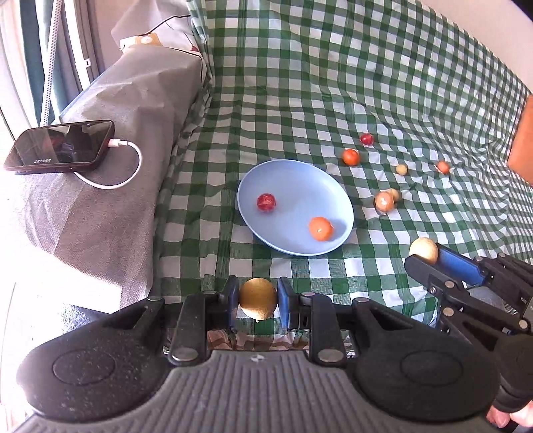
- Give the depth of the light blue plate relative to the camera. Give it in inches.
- 17.3 inches.
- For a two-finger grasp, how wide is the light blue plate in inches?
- 7.8 inches.
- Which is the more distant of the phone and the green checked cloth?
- The green checked cloth.
